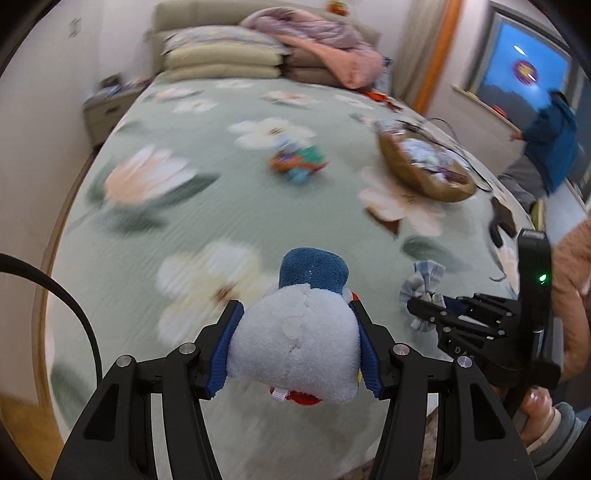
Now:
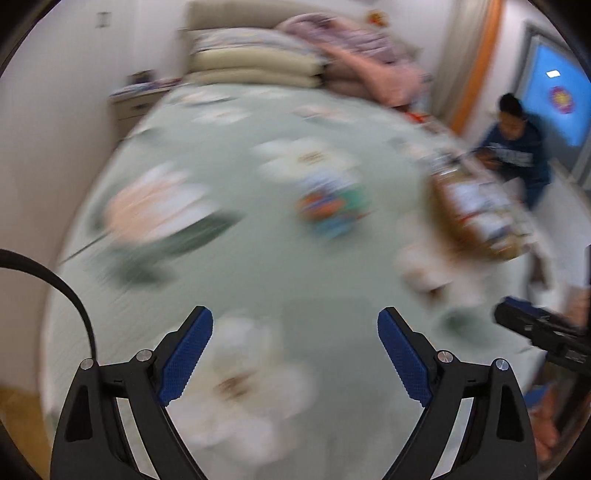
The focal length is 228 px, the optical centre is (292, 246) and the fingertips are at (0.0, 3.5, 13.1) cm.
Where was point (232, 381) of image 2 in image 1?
[224, 290]
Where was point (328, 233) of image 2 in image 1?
[296, 181]
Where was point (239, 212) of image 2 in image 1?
[218, 173]
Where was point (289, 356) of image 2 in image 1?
[269, 268]
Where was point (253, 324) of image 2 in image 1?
[236, 248]
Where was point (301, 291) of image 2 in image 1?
[275, 222]
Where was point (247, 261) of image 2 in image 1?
[227, 205]
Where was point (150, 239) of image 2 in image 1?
[145, 199]
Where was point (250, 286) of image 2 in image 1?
[231, 221]
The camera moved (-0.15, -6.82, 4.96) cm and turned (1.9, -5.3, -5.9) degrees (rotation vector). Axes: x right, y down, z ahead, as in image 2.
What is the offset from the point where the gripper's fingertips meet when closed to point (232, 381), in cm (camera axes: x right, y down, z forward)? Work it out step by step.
In image 1: (224, 290)
Lens distortion: too large to triangulate
Depth ≈ 16.3 cm
Right of the camera ≈ -5.1 cm
Down from the camera ≈ 11.4 cm
Offset = (right, down, depth) - fingertips = (-5.1, 11.4, 16.3) - (0.0, 3.5, 13.1) = (-5.1, 7.9, 3.2) cm
Between the fingers? no
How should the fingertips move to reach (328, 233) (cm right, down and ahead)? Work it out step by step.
In image 1: (296, 181)
Lens distortion: small
With the camera's turn undone = (296, 181) rotated by (-1.9, 5.3, 5.9) degrees = (323, 190)
Parallax in y = 190 - 233 = -43 px
Pixels from centre = 190 - 246 = -56 px
Depth = (focal length · move down - pixels from centre · move ahead) / parallax = (228 · (-6.82) - (-56) · 4.96) / (-43) = (-1554.96 - (-277.76)) / (-43) = -1277.2 / (-43) = 29.7 cm
Right of the camera = (x - centre x) · depth / focal length = (328 - 292) · 29.7 / 228 = 4.7 cm
Down from the camera = (y - centre y) · depth / focal length = (233 - 246) · 29.7 / 228 = -1.7 cm
Offset = (right, down, depth) - fingertips = (4.7, -1.7, 29.7) - (0.0, 3.5, 13.1) = (4.7, -5.2, 16.6) cm
Between the fingers? no
